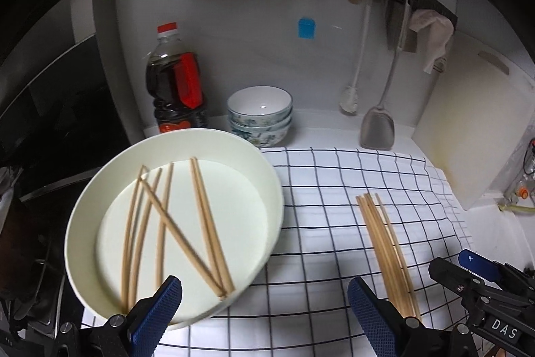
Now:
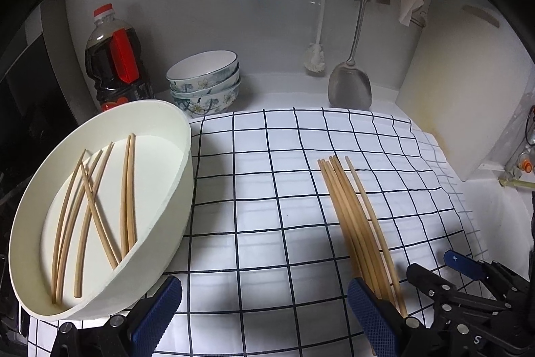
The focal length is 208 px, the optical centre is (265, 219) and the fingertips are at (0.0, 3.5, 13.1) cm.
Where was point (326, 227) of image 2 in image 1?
[365, 250]
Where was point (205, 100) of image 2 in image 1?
[264, 136]
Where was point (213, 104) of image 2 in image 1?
[270, 140]
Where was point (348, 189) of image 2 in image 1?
[379, 221]
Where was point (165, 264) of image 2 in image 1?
[254, 278]
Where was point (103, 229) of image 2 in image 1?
[185, 242]
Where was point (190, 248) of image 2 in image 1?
[266, 265]
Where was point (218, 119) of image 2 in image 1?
[273, 152]
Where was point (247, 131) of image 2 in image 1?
[299, 167]
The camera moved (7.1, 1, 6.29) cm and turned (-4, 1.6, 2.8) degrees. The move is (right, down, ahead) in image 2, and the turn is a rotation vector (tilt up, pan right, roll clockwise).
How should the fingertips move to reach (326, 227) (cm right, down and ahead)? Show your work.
In image 1: (365, 250)
Lens distortion: too large to triangulate
Depth ≈ 21.4 cm
Right of the camera ≈ 6.5 cm
Down from the camera ≈ 0.8 cm
From the fingertips = (right, down, depth) - fingertips = (6.5, 0.8, 21.4) - (0.0, 3.5, 13.1) = (6.5, -2.7, 8.3) cm
Would closing now pinch that exact spot? no
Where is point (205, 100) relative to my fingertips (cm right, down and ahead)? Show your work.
In image 1: (264, 136)
Lens distortion: too large to triangulate
Depth ≈ 26.2 cm
Right of the camera ≈ -8.8 cm
Down from the camera ≈ -17.6 cm
From the fingertips = (right, down, depth) - fingertips = (-8.8, -17.6, 26.2) - (0.0, 3.5, 13.1) = (-8.8, -21.1, 13.1) cm
Would closing now pinch that exact spot? no
